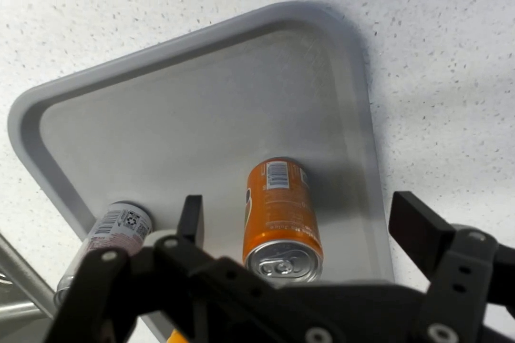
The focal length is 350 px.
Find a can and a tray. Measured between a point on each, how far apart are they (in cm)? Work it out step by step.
Can: pixel (282, 246), depth ≈ 23.3 cm
Tray: pixel (150, 129), depth ≈ 31.1 cm
Gap in the image plane ≈ 13.7 cm
Depth gap = 31.1 - 23.3 = 7.8 cm
Straight-line distance = √(gap in the image plane² + depth gap²) = √(13.7² + 7.8²) = 15.8 cm
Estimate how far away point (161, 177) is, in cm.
33.9
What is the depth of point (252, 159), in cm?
32.0
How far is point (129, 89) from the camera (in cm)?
29.2
